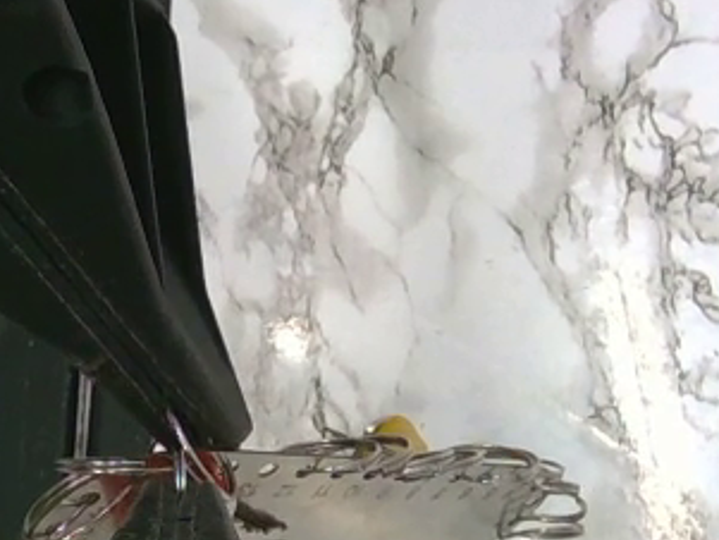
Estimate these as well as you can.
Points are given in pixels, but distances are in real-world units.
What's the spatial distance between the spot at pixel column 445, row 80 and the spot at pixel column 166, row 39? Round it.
approx 24 cm
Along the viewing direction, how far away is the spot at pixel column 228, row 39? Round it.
About 44 cm from the camera.
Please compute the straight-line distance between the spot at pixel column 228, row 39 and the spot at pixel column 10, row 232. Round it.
Best guess: 33 cm.
